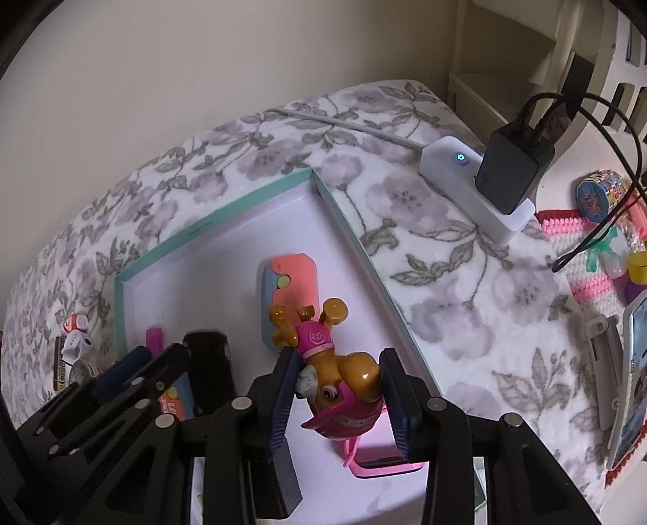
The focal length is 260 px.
Question: please estimate depth for the white power strip at (472, 189)
Answer: around 191 millimetres

Question: is the black charger block at (513, 172) nearer to camera compared to the point at (348, 405)
(yes/no)
Answer: no

Question: For this photo, is the point at (357, 421) or the point at (389, 148) closer to the camera?
Answer: the point at (357, 421)

Question: the camera and the point at (392, 248) less than 100 millimetres apart? (yes/no)
Answer: no

